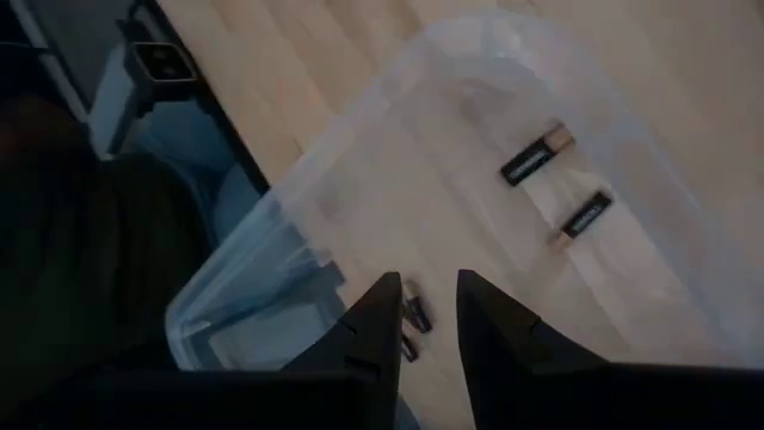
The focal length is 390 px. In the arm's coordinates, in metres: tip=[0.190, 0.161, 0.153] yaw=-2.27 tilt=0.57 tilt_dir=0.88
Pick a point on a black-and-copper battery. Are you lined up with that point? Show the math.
Black-and-copper battery: at (598, 203)
Where the gripper would land: (545, 170)
Offset right in the picture ≈ 0.031 m
Offset up in the picture ≈ -0.014 m
Picture right, in the arm's axes = (cos(yaw), sin(yaw)) = (cos(-2.27), sin(-2.27)) = (-0.644, -0.765)
Picture up, in the arm's axes = (-sin(yaw), cos(yaw)) = (0.765, -0.644)
Move = offset right × picture right + offset up × picture up = 0.031 × (-0.644, -0.765) + (-0.014) × (0.765, -0.644) = (-0.031, -0.015) m
Target = tip + move = (0.190, 0.161) + (-0.031, -0.015) = (0.159, 0.146) m
Distance to move = √((-0.031)² + (-0.015)²) = 0.034 m
Lined up (within 0.02 m)? 0.034 ≥ 0.02, so no
